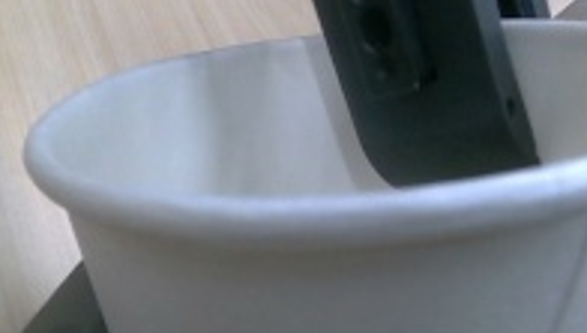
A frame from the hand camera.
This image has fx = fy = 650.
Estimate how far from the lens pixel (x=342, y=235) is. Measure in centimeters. 4.2 centimeters.
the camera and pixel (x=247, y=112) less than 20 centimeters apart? Yes.
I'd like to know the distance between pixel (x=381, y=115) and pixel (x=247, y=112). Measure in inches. 0.8 inches.
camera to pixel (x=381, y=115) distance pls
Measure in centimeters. 7.9 centimeters.
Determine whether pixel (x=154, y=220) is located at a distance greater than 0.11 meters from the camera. No.
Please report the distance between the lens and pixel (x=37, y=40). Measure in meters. 0.242 meters.
